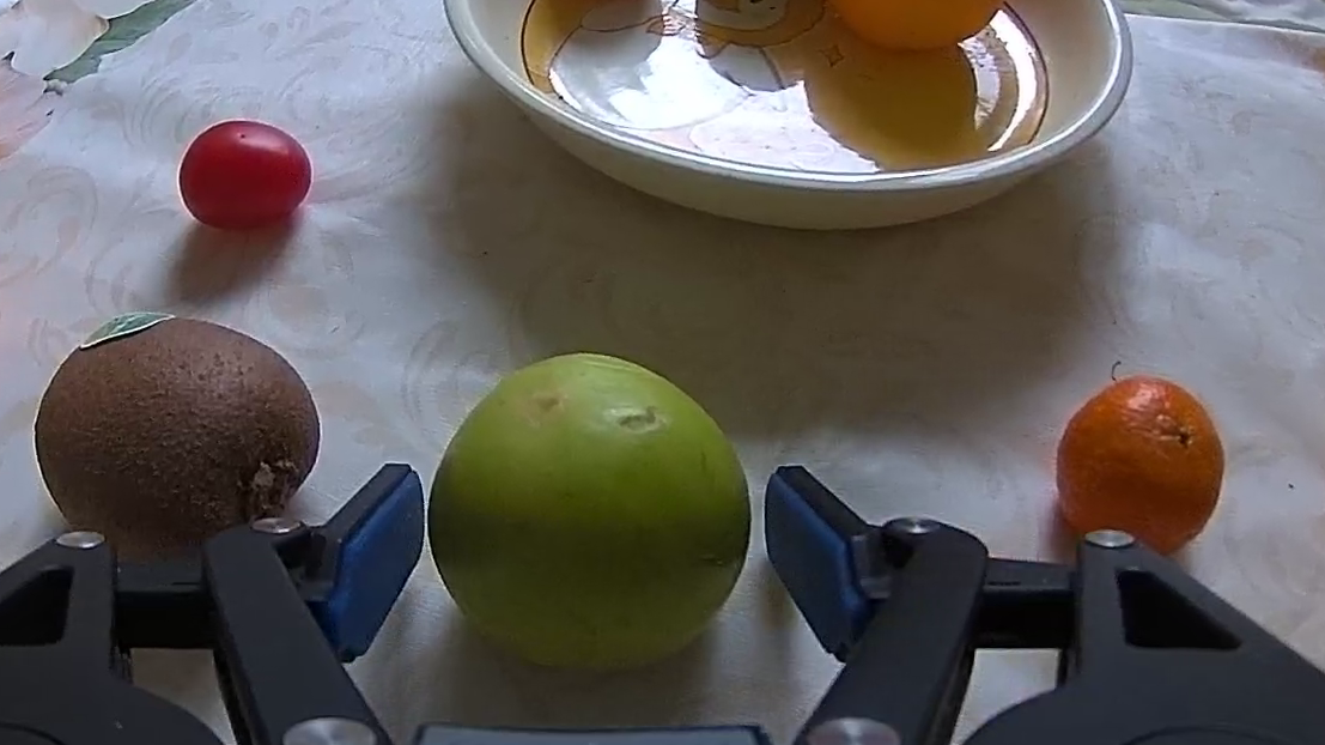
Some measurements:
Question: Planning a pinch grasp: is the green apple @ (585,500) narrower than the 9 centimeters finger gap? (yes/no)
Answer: Yes.

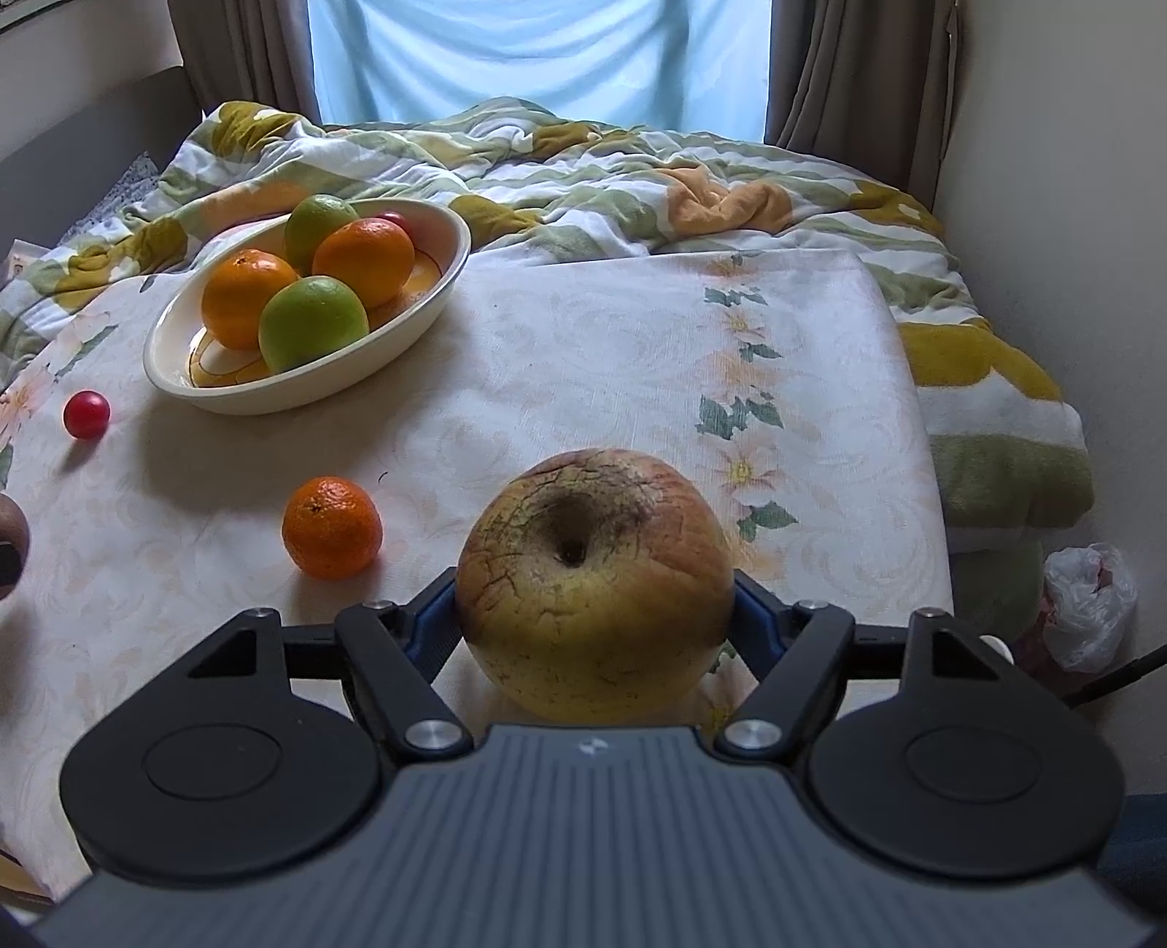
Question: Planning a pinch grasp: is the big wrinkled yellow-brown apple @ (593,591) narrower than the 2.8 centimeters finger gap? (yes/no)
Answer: No.

